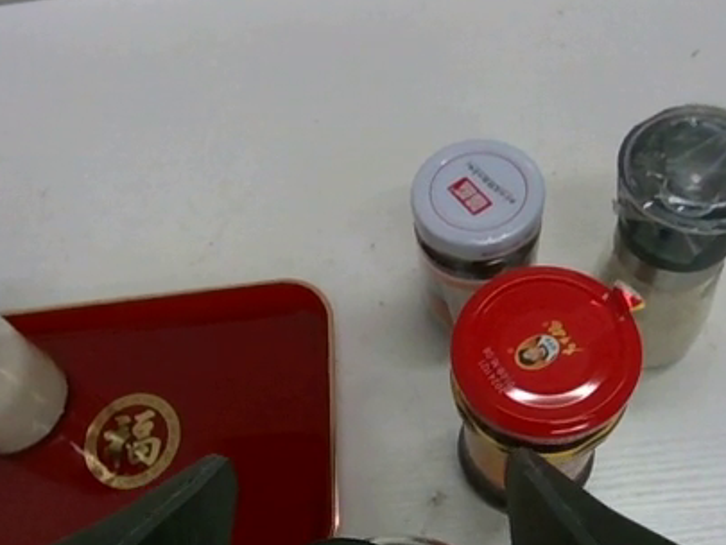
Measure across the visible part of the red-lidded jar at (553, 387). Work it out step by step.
Physical size ≈ 6.1 cm
Edge pixels: (452, 387), (635, 387)
Size in the image = 635 − 452 = 183 px
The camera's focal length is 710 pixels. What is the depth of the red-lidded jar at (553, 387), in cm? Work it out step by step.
Depth = focal length × physical size ÷ size in the image = 710 × 6.1 ÷ 183 = 23.7 cm
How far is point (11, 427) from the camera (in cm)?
37.7
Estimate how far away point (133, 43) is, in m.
0.528
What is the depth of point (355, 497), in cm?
36.8
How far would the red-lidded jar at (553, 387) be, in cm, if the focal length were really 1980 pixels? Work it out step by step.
Depth = focal length × physical size ÷ size in the image = 1980 × 6.1 ÷ 183 = 66.0 cm
